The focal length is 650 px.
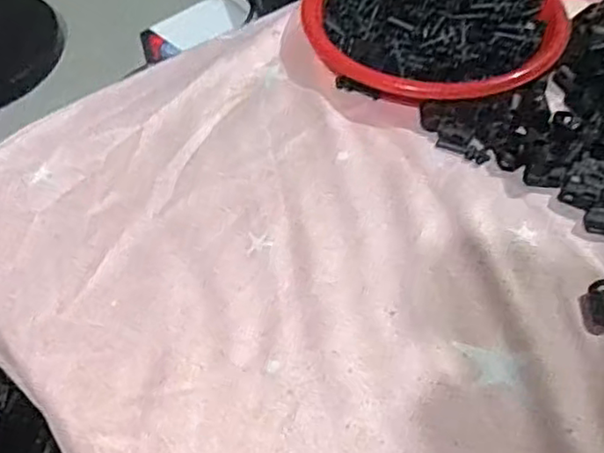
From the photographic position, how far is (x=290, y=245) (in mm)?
331

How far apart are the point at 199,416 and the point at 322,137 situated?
180 mm

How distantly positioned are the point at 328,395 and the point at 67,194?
0.596 ft

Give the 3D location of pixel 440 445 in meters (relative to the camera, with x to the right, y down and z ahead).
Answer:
(0.057, 0.090, 0.266)

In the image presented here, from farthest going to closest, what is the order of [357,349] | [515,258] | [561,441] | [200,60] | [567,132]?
[200,60]
[567,132]
[515,258]
[357,349]
[561,441]

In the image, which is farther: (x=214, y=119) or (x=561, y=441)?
(x=214, y=119)

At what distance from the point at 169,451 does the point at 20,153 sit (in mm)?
198

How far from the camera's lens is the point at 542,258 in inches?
12.79

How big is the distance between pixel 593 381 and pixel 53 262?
0.259 meters

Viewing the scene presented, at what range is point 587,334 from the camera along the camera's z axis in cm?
29.7

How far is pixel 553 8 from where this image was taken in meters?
0.421

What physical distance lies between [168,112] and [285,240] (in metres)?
0.119

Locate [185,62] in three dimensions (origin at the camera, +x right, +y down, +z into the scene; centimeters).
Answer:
(-7.7, -10.7, 42.5)

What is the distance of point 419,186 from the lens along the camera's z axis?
0.355 meters

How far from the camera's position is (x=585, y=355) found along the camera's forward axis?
0.289m

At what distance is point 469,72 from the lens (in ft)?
1.269

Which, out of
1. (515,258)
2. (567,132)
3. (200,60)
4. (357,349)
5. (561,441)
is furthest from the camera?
(200,60)

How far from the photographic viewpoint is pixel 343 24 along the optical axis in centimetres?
41.4

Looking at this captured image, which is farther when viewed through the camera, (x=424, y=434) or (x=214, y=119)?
(x=214, y=119)

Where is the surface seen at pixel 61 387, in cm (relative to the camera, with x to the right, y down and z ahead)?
(-10.6, 7.1, 28.1)

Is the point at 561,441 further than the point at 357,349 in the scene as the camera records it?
No

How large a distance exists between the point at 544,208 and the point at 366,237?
0.318 feet

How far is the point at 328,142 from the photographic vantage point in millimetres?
377
